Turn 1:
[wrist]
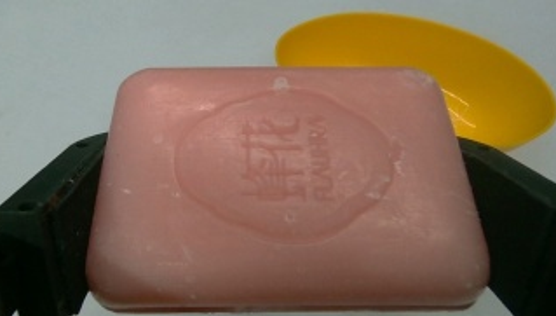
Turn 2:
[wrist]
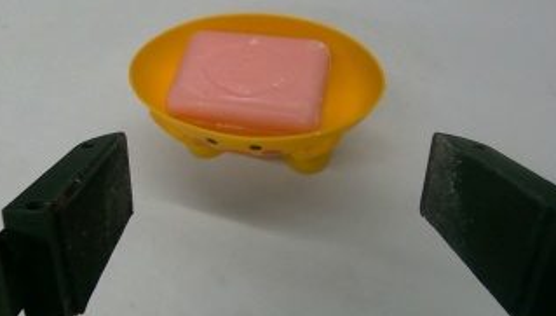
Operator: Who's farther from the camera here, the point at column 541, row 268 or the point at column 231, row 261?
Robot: The point at column 231, row 261.
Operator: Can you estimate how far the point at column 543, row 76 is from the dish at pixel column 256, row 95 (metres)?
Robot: 0.179 m.
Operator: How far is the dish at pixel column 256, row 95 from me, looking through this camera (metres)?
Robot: 0.179 m.
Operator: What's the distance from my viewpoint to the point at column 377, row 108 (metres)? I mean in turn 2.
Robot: 0.234 m.
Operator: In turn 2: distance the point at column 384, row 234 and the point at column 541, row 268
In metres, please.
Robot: 0.133 m.
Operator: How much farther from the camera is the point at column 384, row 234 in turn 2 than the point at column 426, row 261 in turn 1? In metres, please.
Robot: 0.133 m.
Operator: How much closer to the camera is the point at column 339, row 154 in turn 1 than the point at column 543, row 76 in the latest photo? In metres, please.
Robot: 0.163 m.
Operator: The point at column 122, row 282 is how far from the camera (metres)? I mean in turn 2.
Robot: 0.200 m.
